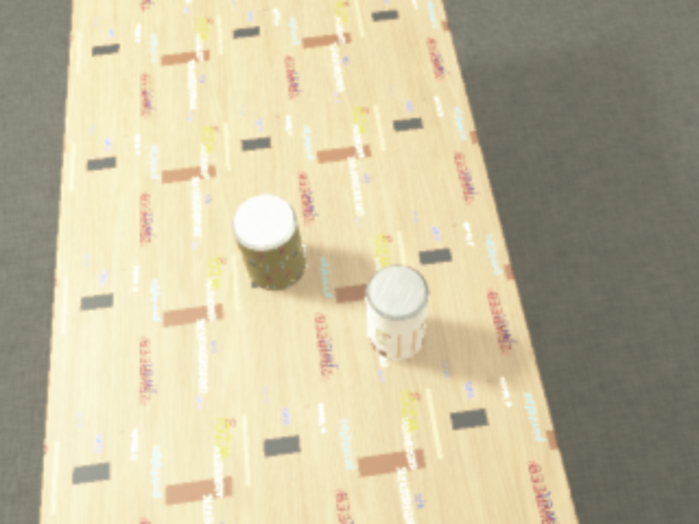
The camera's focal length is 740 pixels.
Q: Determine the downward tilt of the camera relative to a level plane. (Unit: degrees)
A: 61
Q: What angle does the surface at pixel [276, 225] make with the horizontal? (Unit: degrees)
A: 1
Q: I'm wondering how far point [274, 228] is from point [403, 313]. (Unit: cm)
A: 18
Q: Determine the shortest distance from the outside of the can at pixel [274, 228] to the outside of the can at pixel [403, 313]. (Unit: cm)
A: 11
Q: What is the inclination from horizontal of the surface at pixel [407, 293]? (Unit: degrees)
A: 0
